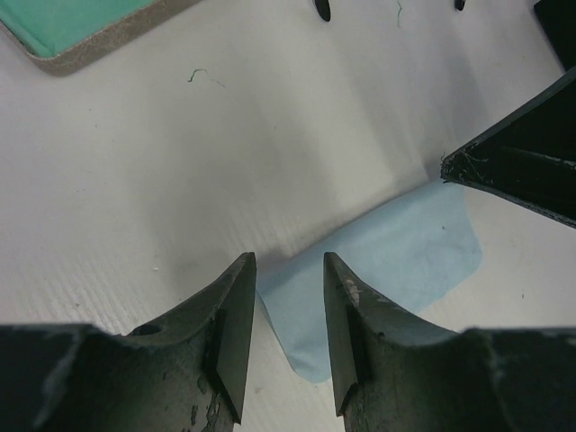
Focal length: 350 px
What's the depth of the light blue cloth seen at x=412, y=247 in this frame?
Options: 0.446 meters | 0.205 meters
0.205 meters
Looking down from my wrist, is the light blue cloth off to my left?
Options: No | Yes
No
